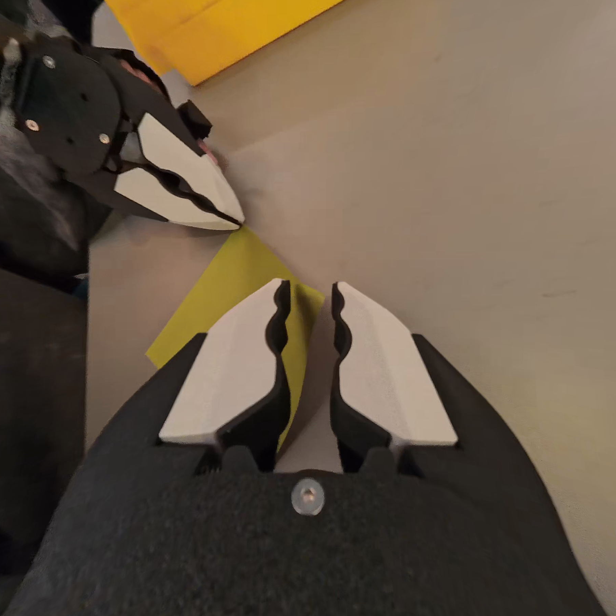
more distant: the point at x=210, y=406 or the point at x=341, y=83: the point at x=341, y=83
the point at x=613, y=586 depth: 4.7 inches
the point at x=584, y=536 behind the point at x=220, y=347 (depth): 1.6 inches
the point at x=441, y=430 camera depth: 2.5 inches
